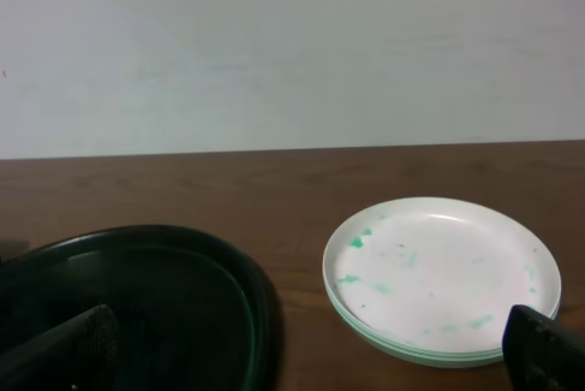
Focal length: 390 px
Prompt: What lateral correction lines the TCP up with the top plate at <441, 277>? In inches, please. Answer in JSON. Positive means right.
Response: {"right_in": 4.5}

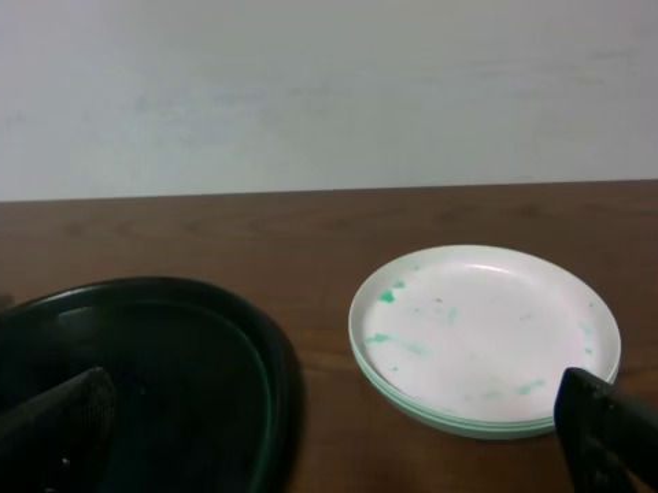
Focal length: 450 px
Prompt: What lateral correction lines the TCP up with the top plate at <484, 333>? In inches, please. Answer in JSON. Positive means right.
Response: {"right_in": 4.5}

